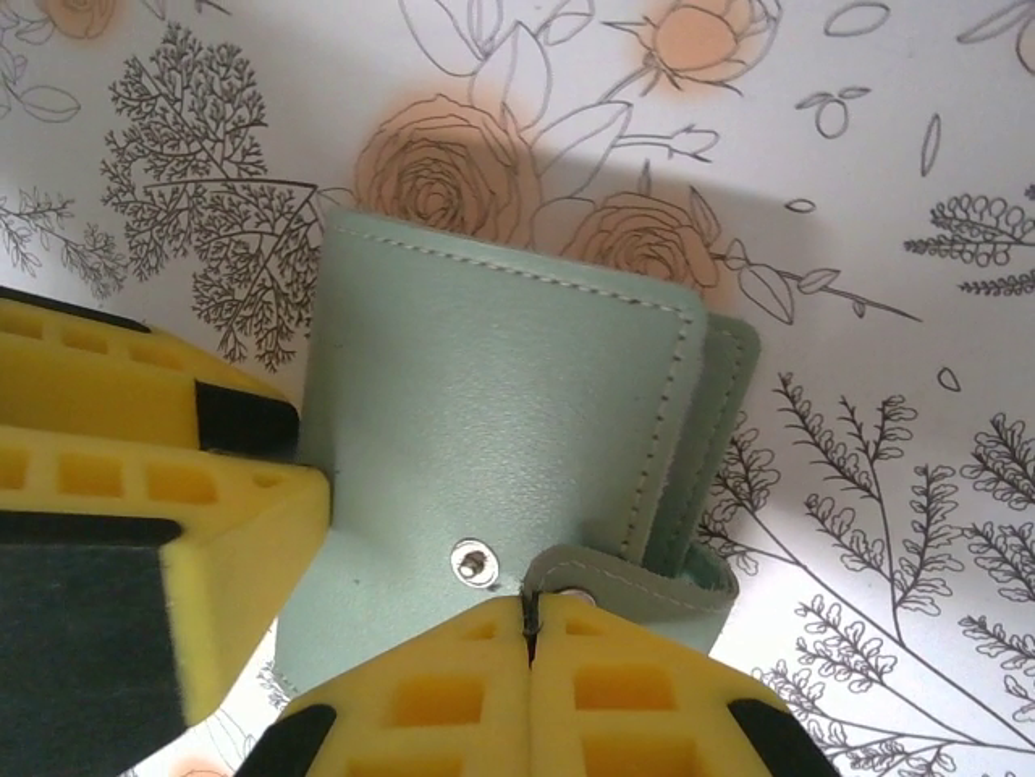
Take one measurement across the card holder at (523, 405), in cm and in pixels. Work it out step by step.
Real span ≈ 7.5 cm
Edge pixels: (300, 448), (705, 493)
Apparent span = sqrt((705 - 300)^2 + (493 - 448)^2) = 407 px
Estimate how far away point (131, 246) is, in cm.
15.5
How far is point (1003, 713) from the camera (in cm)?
10.6
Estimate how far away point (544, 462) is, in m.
0.097
